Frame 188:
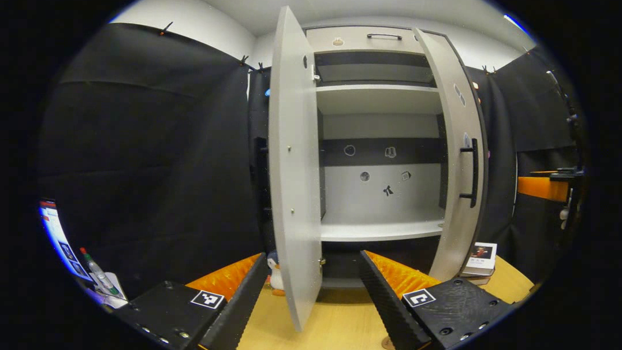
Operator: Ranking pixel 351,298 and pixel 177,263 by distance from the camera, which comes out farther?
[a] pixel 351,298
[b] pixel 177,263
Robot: [b] pixel 177,263
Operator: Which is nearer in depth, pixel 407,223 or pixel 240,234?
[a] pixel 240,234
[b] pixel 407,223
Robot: [b] pixel 407,223
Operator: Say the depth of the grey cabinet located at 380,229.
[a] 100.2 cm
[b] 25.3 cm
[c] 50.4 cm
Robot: [c] 50.4 cm
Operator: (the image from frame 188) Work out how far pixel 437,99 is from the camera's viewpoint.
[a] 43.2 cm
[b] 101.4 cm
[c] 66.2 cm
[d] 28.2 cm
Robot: [a] 43.2 cm
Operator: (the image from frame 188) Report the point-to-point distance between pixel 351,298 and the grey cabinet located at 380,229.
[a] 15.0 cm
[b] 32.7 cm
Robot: [b] 32.7 cm
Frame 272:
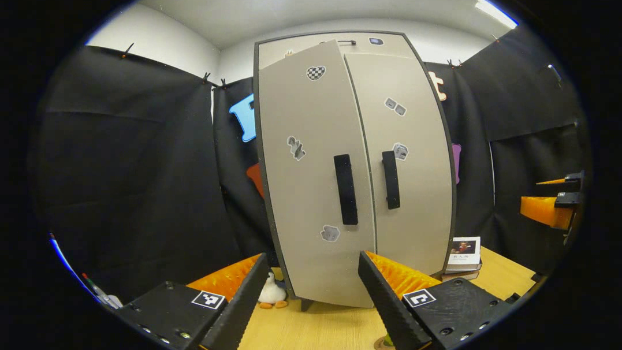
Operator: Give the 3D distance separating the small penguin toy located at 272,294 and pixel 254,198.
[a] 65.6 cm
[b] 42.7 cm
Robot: [a] 65.6 cm
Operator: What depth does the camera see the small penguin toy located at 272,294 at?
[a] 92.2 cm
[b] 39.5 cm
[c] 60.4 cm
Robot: [c] 60.4 cm
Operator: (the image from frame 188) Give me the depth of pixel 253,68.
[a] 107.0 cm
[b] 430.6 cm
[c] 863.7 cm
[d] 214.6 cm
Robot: [a] 107.0 cm
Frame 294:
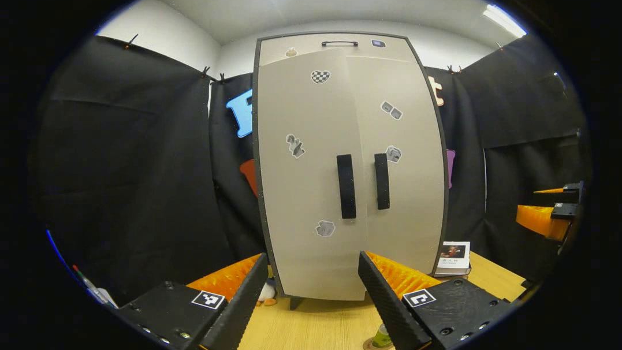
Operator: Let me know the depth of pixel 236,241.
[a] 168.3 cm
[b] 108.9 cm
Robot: [b] 108.9 cm
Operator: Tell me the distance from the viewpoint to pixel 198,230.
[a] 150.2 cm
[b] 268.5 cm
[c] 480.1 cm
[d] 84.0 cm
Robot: [d] 84.0 cm
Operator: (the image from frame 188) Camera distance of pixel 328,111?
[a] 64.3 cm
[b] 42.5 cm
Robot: [a] 64.3 cm
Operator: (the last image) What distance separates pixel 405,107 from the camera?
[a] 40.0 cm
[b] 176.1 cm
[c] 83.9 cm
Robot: [a] 40.0 cm
